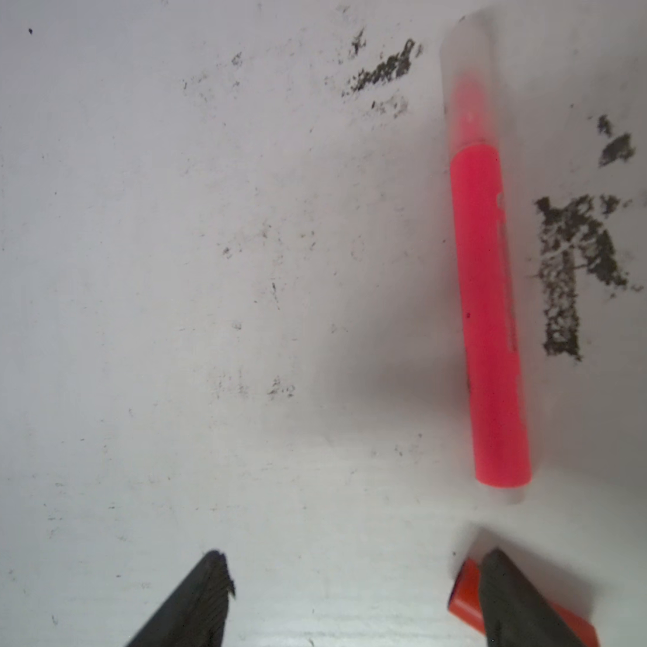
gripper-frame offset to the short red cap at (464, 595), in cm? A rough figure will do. Right: 4 cm, down: 3 cm, forward: 2 cm.
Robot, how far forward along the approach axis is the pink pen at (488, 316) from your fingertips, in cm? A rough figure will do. 4 cm.
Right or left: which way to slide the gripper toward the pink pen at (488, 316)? Right.
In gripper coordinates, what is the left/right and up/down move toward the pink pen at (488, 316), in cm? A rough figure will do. Right: 4 cm, up: 4 cm.
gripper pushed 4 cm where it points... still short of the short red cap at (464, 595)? No.
